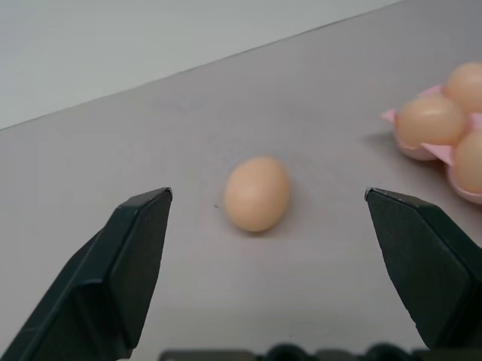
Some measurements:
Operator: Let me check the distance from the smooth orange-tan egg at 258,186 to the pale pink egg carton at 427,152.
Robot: 0.113 m
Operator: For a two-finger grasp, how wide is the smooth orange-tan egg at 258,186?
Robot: 0.039 m
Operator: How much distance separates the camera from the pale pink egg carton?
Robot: 0.188 m
